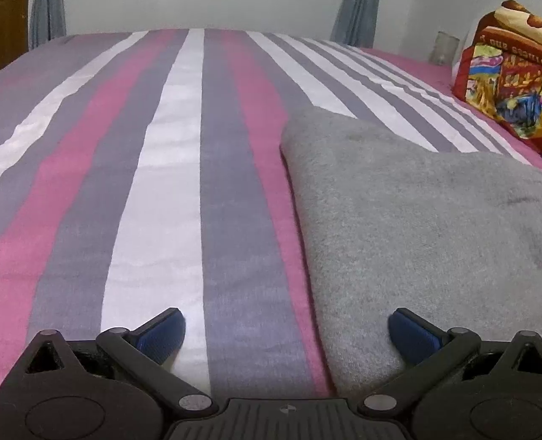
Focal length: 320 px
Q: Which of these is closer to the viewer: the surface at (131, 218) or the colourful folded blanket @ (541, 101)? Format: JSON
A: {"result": "surface at (131, 218)"}
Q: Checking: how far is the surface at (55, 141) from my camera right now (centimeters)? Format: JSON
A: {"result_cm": 26.3}
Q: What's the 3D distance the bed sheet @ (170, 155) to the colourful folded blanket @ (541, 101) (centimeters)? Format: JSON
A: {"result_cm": 85.4}
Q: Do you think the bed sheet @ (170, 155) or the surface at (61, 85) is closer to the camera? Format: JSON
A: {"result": "bed sheet @ (170, 155)"}
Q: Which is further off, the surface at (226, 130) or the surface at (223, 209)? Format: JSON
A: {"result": "surface at (226, 130)"}
